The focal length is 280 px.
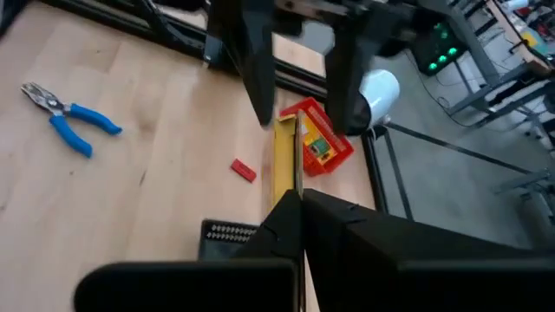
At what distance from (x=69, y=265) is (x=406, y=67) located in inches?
139.13

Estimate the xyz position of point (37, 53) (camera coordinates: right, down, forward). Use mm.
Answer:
(-370, -158, 433)

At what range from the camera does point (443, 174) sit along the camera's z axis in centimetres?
248.4

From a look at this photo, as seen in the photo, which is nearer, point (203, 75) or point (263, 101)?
point (263, 101)

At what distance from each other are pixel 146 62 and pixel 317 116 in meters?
0.35

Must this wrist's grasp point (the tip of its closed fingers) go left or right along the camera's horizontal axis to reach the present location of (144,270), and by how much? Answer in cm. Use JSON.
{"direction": "left", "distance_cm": 2.7}

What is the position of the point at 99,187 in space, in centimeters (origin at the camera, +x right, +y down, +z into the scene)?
(-24.5, 4.5, 38.8)

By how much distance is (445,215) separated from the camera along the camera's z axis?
2.21 meters

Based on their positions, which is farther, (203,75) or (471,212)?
(471,212)

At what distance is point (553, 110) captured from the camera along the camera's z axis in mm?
3461

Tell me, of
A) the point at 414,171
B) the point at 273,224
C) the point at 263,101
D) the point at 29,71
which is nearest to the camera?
the point at 273,224

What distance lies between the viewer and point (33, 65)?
42.2cm

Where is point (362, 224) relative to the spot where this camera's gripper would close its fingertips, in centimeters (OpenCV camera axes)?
(1.0, -0.2, -4.3)

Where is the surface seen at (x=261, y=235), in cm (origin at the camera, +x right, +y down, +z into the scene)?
(-0.4, 2.0, 6.9)

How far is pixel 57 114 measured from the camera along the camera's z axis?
394 millimetres

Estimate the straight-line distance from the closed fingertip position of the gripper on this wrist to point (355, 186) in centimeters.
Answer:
55.1

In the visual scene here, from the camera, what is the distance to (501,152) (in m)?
3.29

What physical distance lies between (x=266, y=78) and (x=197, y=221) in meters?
0.32

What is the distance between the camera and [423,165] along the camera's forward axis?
239.9 cm

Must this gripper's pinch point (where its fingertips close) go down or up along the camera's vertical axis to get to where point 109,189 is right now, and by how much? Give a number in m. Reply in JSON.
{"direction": "down", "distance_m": 0.030}

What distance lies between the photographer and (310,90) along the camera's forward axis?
689mm

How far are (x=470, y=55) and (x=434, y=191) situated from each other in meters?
1.91

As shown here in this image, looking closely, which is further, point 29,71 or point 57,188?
point 29,71

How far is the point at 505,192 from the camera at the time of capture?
9.325 ft

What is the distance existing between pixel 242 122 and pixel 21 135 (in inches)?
13.20

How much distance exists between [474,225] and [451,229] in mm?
345

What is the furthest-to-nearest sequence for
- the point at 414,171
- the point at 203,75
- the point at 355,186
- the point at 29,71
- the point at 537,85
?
the point at 537,85
the point at 414,171
the point at 355,186
the point at 203,75
the point at 29,71
